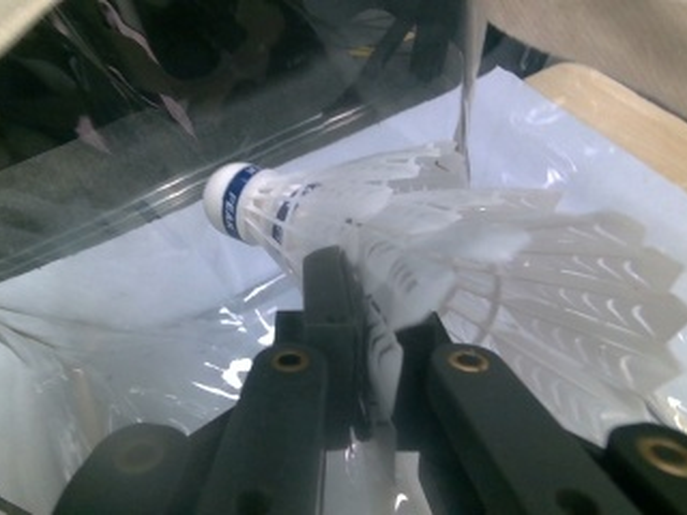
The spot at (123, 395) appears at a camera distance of twenty-two centimetres.
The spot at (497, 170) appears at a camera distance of thirty-three centimetres.
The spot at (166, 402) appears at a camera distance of twenty-two centimetres.
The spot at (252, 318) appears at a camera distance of twenty-five centimetres.
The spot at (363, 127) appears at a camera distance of thirty-five centimetres.
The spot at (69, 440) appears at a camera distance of twenty-one centimetres.
